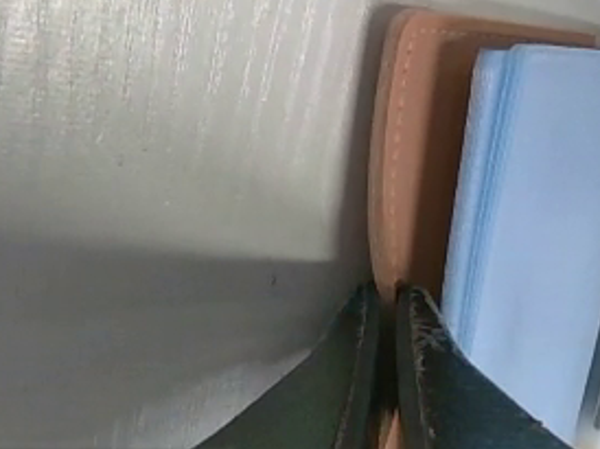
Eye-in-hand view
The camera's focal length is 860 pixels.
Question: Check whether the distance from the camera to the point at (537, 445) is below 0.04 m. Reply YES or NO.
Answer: NO.

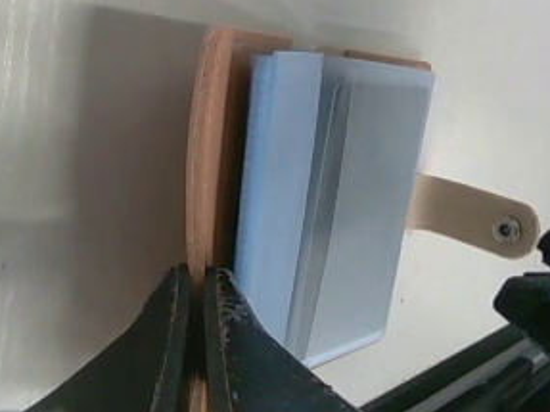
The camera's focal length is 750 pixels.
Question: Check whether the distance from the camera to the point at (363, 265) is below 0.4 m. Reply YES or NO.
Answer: YES.

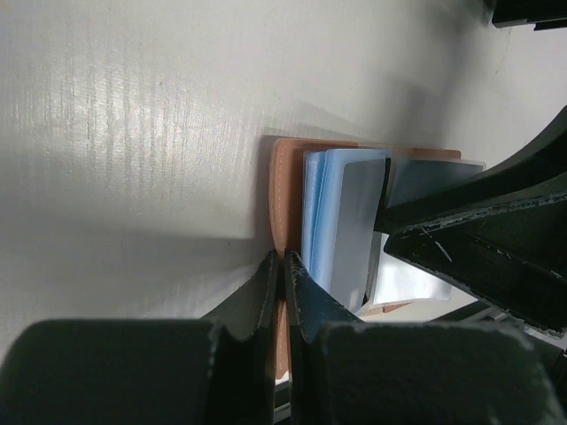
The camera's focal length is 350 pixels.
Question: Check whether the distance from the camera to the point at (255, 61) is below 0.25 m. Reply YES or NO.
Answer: YES.

